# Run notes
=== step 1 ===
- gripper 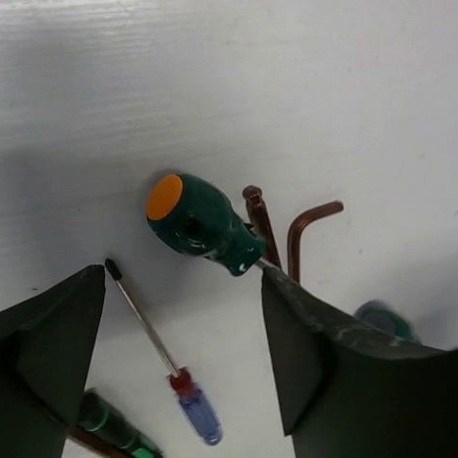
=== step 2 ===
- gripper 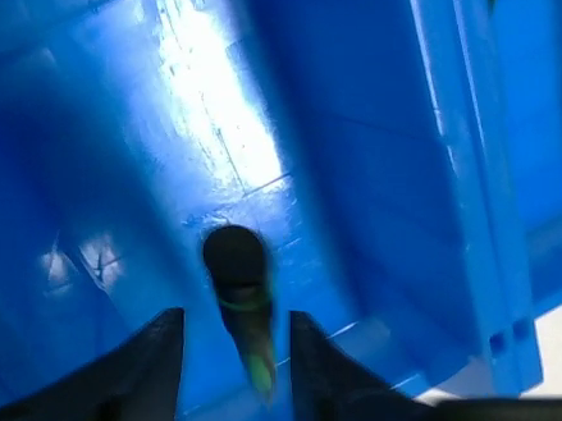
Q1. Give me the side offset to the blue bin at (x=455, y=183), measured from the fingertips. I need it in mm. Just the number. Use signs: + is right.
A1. 67

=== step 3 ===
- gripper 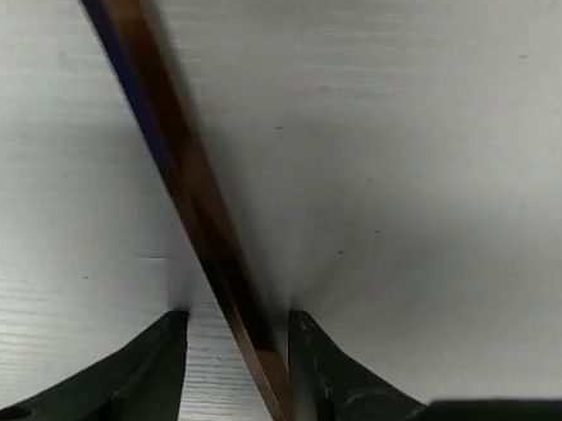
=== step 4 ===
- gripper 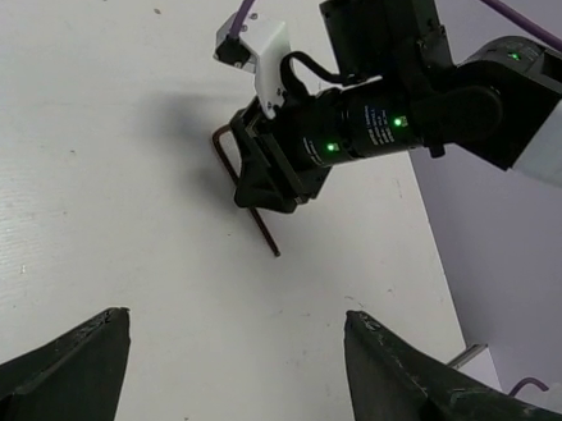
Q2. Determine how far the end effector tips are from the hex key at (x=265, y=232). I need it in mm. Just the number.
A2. 385

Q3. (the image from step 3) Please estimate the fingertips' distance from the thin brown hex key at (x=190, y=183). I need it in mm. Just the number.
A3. 49

